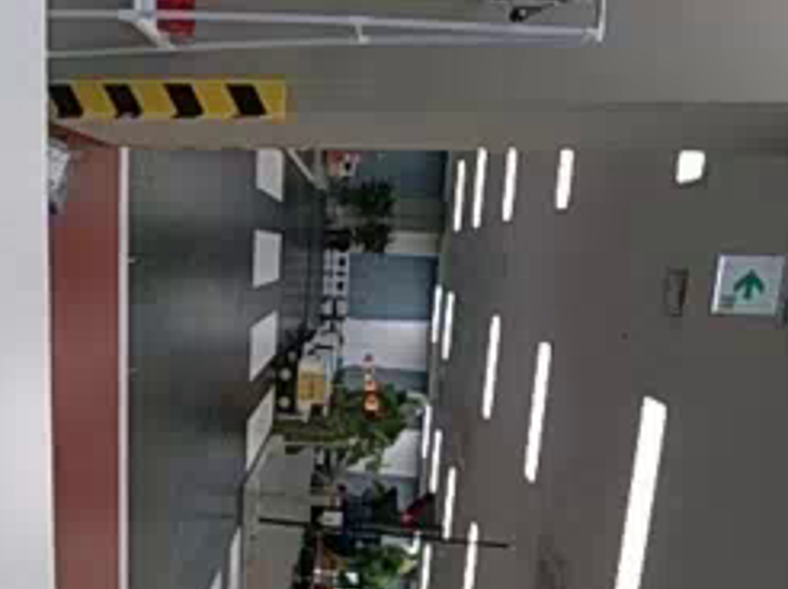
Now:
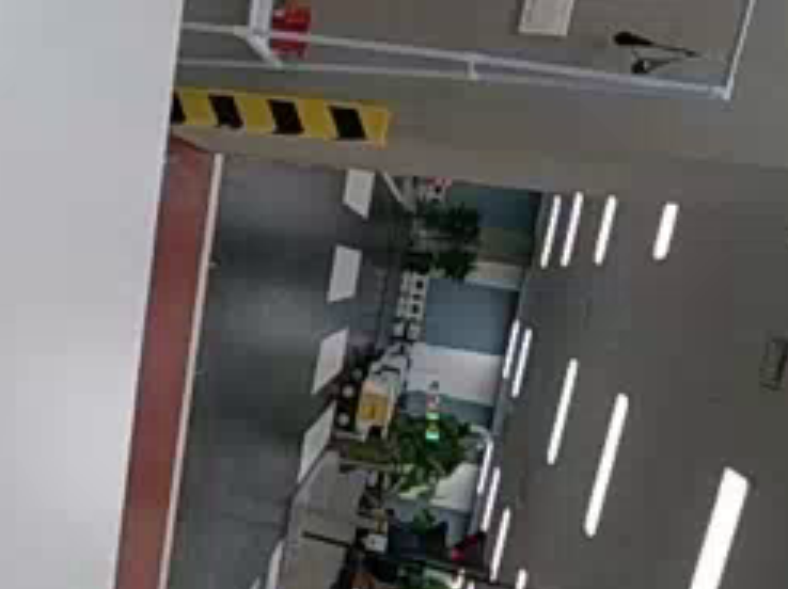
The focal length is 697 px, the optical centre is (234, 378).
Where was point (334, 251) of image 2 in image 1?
[254, 236]
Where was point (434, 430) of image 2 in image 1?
[373, 401]
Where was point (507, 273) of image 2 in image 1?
[424, 241]
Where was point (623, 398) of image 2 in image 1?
[545, 346]
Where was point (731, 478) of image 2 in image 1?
[651, 406]
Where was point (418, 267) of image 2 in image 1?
[338, 244]
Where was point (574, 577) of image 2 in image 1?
[522, 523]
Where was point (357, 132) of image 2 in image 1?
[256, 108]
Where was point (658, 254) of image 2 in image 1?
[560, 204]
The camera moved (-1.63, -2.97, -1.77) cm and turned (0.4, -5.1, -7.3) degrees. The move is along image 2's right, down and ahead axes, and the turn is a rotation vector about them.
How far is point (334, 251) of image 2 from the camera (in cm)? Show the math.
In image 1: (254, 236)
Lens distortion: small
Corrected for the turn = (254, 236) rotated by (-0.4, 5.1, 7.3) degrees = (334, 248)
Shift in y = 248 − 251 = -3 px, too small to triangulate
Depth ≈ 649.4 cm
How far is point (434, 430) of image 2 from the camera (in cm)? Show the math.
In image 1: (373, 401)
Lens distortion: small
Corrected for the turn = (373, 401) rotated by (-0.4, 5.1, 7.3) degrees = (434, 428)
Shift in y = 428 − 430 = -2 px, too small to triangulate
Depth ≈ 902.3 cm
